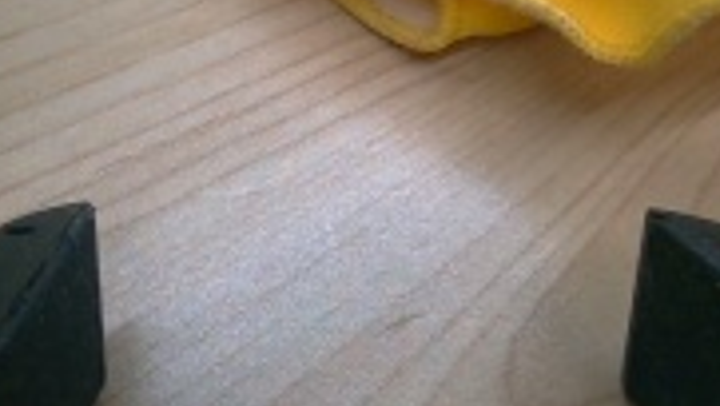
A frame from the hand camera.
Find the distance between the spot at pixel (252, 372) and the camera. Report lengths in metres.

0.105 m

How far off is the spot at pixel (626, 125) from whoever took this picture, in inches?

5.1 in

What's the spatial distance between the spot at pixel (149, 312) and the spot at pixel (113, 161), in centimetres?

2.4 cm

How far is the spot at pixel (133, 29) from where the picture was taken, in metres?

0.131 m

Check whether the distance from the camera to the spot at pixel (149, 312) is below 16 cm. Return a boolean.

true

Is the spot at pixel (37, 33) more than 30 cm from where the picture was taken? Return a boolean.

false

